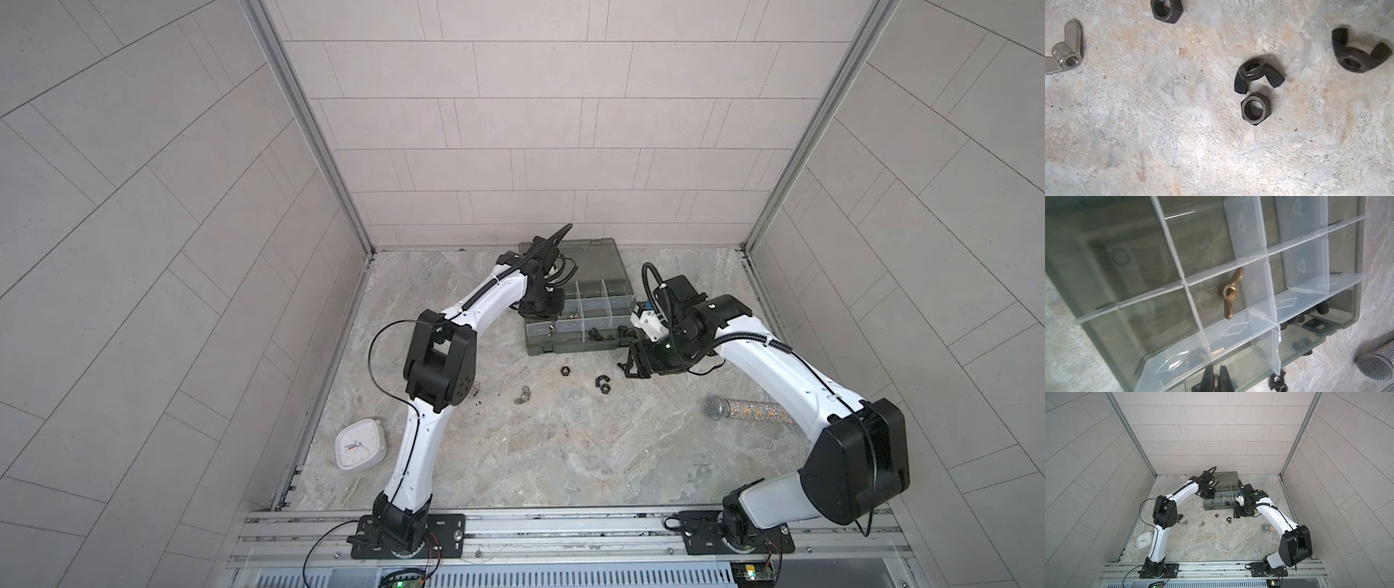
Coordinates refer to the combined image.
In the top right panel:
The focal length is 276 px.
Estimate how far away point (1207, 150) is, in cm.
24.3
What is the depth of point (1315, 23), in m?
0.192
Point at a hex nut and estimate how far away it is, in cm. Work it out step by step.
Location: (1166, 4)
Edge pixels: (1150, 1), (1182, 12)
Size in the image = √((1182 − 1150)² + (12 − 1)²) = 34 px
True size ≈ 2.6 cm
Distance = focal length × true size ÷ size in the image = 276 × 2.6 ÷ 34 = 21.1 cm
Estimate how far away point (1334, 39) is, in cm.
18.0
